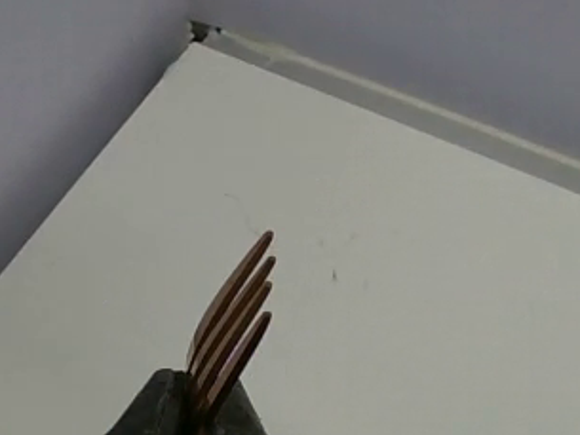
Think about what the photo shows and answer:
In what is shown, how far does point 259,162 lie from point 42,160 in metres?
0.144

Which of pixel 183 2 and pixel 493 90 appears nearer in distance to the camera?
pixel 493 90

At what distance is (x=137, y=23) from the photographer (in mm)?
535

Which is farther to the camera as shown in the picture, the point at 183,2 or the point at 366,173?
the point at 183,2

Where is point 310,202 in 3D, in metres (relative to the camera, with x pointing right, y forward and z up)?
(0.013, 0.494, 0.009)

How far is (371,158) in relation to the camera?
20.44 inches

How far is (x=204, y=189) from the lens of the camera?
0.496 meters

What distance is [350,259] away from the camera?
1.539ft

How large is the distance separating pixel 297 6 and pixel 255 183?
138 mm

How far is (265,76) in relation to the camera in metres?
0.560

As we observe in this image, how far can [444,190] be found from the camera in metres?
0.506

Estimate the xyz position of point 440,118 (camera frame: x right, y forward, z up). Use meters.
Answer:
(0.106, 0.552, 0.069)

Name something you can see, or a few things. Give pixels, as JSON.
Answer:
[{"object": "copper fork", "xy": [234, 306]}]

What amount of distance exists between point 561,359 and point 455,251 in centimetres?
9.1

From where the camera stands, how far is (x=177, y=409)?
0.118 meters

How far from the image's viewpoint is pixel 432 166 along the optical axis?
0.519 m

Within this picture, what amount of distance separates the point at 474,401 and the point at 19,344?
0.263m

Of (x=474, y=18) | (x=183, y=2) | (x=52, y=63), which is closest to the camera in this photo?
(x=52, y=63)
